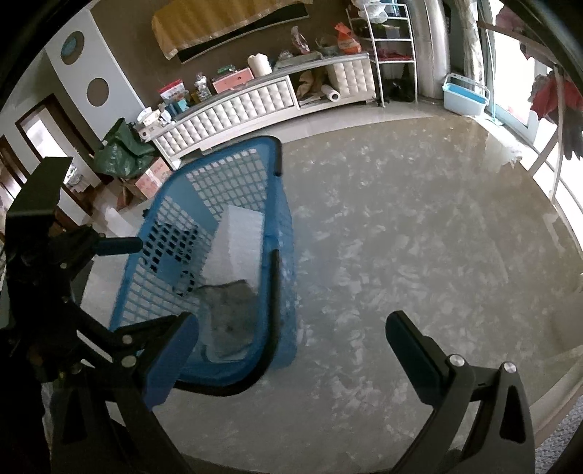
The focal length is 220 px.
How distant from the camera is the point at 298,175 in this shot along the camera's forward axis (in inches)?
14.88

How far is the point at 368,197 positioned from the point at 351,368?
0.232 meters

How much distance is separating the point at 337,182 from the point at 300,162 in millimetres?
101

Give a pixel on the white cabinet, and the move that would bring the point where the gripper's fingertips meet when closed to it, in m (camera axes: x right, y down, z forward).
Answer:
(233, 109), offset (-0.406, -0.980, 1.127)

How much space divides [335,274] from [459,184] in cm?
25.5

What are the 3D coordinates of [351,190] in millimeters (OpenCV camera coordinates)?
(88, -89, 325)

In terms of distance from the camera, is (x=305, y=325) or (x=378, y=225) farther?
(x=378, y=225)

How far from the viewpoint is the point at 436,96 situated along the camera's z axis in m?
1.087

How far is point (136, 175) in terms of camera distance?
52.06 inches

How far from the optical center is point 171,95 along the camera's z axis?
3.661 ft

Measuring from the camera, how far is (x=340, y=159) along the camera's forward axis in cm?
37.2

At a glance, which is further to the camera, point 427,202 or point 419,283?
point 427,202

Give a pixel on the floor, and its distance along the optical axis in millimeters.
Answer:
(418,226), 261 millimeters

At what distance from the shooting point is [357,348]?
0.207 metres

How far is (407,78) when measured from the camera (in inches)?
43.62

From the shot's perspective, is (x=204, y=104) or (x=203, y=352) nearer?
(x=203, y=352)

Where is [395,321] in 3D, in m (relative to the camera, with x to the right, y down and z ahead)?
(0.048, 0.034, 0.093)

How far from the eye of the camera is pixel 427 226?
25.8cm

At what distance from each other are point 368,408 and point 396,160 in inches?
14.49
